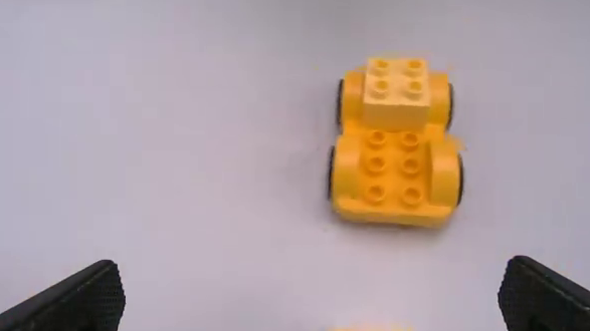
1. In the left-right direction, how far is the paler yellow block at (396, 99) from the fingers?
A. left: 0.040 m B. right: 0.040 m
B.
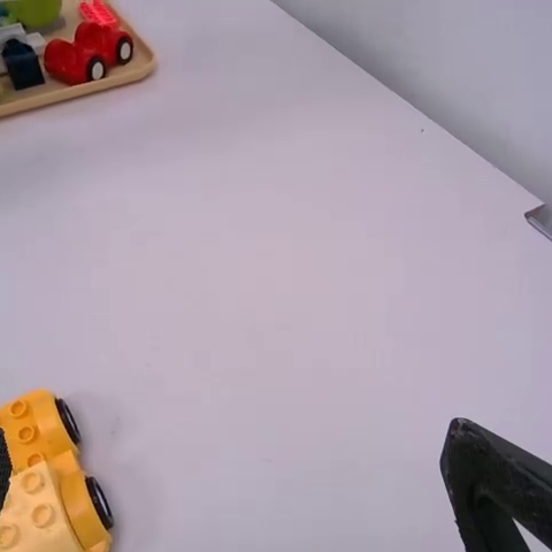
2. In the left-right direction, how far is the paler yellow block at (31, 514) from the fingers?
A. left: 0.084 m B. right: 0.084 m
A.
